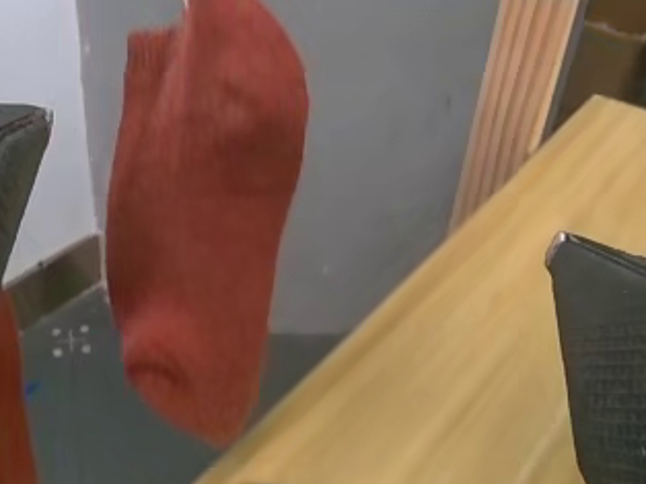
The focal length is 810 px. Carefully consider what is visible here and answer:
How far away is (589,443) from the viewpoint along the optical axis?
0.098 metres

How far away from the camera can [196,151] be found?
23.3 centimetres

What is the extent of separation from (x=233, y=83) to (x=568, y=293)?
5.02 inches

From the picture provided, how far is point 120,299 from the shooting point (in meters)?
0.284

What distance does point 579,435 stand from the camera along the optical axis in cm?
10.1

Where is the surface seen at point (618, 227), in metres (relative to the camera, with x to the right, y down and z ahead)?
(0.169, -0.009, 0.481)

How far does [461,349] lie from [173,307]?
0.512 feet

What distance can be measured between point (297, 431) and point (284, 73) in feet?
0.613

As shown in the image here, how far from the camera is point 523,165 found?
528mm

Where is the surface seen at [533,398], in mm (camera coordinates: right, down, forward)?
(87, 64, 352)

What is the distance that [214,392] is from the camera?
0.292 metres

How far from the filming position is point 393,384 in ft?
1.197

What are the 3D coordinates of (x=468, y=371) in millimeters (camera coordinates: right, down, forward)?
(62, 56, 367)

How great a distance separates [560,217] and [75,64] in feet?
2.504

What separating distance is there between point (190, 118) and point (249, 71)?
0.027m

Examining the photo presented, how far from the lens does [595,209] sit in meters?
0.494

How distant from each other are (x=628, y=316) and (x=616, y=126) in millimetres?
534

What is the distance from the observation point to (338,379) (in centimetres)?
37.0
